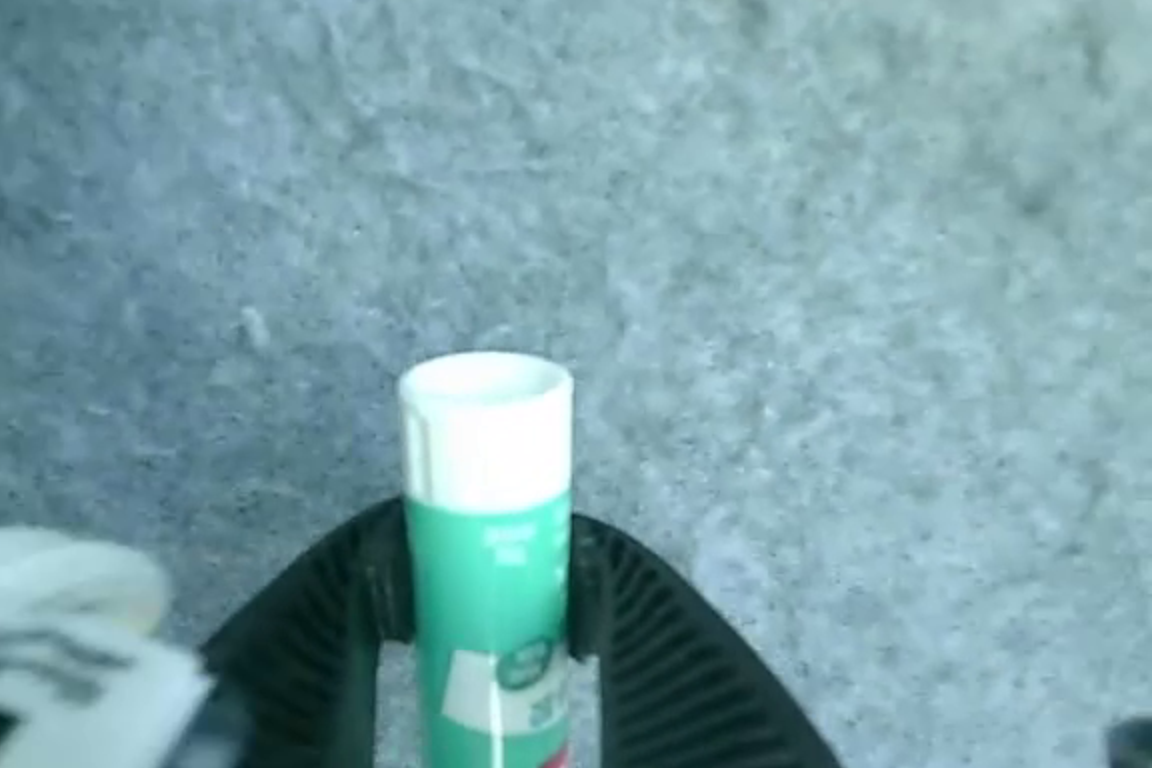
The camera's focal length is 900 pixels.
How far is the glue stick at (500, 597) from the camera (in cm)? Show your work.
True size ≈ 1.9 cm
Opposite edges: (417, 597), (565, 597)
Size in the image = 565 − 417 = 148 px
Depth = focal length × true size / size in the image = 900 × 1.9 / 148 = 11.6 cm
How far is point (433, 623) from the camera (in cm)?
11.7
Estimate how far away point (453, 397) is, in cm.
11.1
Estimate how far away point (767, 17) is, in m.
0.138
